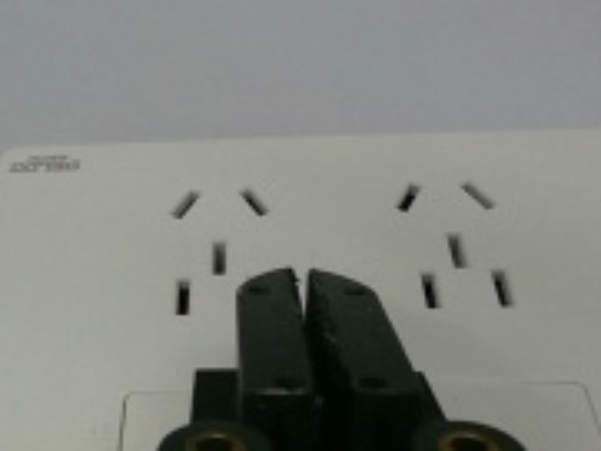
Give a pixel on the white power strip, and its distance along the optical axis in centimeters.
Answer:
(562, 300), 12.8 centimeters

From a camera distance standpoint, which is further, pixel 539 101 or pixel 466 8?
pixel 466 8

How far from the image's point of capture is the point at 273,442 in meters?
0.075

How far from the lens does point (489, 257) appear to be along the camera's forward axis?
13.4cm

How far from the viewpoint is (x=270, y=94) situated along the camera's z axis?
0.207m

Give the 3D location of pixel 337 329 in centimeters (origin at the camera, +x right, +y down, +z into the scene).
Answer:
(0.4, 1.2, 8.6)

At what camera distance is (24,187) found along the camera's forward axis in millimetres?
146

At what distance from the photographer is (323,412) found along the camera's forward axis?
8.4cm

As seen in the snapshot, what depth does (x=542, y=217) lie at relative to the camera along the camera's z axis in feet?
0.465

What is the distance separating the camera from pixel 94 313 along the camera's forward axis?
0.408ft

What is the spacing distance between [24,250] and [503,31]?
0.161 meters

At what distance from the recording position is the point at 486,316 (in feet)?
0.412

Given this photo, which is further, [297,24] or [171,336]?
[297,24]

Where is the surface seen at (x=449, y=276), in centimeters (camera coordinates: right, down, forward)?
(2.6, 0.9, 13.1)

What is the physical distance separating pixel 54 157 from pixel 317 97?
8.1 centimetres

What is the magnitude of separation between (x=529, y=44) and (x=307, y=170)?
0.358ft

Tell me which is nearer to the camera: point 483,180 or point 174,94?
point 483,180

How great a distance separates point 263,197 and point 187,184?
0.63 inches
